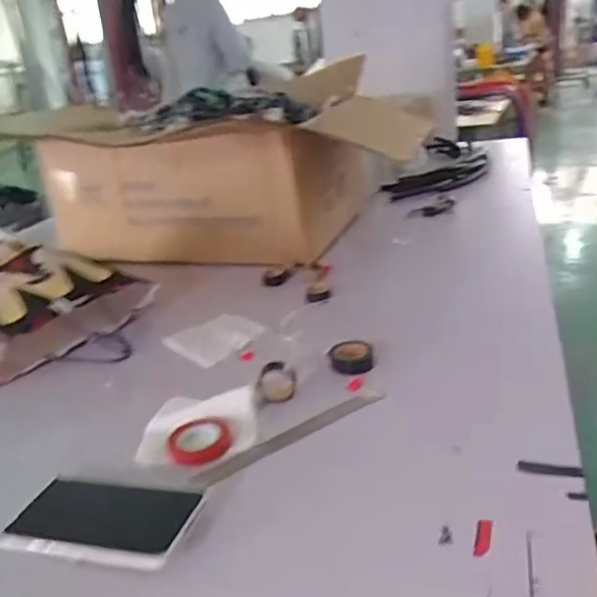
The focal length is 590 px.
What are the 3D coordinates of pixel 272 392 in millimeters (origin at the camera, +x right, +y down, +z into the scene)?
(-27, 99, 624)

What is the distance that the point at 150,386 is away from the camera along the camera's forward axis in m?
0.688

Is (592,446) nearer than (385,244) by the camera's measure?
No

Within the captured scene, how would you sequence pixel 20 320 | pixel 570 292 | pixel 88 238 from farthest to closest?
pixel 570 292, pixel 88 238, pixel 20 320

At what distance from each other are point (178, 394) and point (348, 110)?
0.763 metres

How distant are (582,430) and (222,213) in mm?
1104

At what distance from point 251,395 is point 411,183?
92.8cm

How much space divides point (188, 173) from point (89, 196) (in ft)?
0.755

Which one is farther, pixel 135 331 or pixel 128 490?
pixel 135 331

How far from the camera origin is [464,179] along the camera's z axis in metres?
1.368

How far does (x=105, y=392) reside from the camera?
2.260 feet

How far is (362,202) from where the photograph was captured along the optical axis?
4.463ft

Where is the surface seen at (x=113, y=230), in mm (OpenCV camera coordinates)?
(-385, -142, 1232)

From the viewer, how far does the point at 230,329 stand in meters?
0.794

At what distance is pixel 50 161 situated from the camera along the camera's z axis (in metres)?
1.124

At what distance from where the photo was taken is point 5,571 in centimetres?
52.1

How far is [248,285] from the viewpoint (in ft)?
3.140

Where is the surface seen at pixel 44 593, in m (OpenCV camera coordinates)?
(-0.221, 0.256, 0.517)

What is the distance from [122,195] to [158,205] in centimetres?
7.1

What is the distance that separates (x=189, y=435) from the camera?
0.572m

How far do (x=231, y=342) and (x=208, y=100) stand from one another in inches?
21.01

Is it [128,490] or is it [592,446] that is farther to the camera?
[592,446]

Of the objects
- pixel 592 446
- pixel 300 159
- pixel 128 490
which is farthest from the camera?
pixel 592 446
